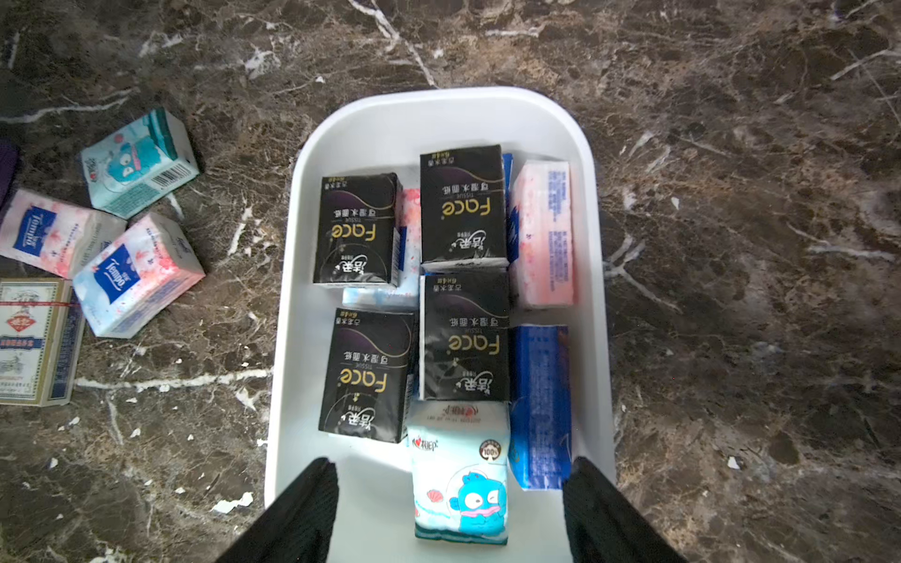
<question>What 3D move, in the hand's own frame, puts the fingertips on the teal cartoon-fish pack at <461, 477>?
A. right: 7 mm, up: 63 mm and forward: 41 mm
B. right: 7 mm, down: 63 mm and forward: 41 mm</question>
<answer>B. right: 7 mm, down: 63 mm and forward: 41 mm</answer>
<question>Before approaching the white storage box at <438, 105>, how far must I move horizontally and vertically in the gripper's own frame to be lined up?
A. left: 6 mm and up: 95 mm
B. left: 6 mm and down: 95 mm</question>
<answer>A. left: 6 mm and up: 95 mm</answer>
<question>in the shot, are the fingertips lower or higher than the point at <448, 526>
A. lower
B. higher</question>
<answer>B. higher</answer>
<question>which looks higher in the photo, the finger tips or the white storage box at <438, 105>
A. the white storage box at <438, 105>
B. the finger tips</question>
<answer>A. the white storage box at <438, 105></answer>
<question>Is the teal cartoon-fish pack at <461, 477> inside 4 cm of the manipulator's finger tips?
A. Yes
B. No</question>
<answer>B. No</answer>
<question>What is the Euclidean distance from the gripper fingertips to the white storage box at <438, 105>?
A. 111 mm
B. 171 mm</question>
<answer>B. 171 mm</answer>
